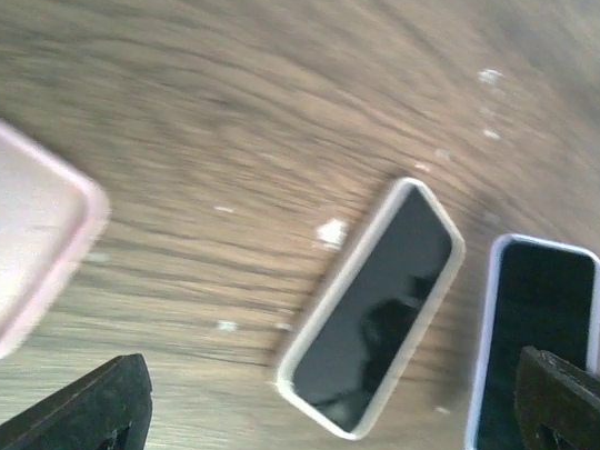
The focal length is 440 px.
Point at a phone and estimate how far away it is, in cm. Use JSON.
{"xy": [341, 366], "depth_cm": 24.2}
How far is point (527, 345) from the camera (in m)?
0.287
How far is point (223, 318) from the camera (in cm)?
21.3
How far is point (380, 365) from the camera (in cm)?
26.1
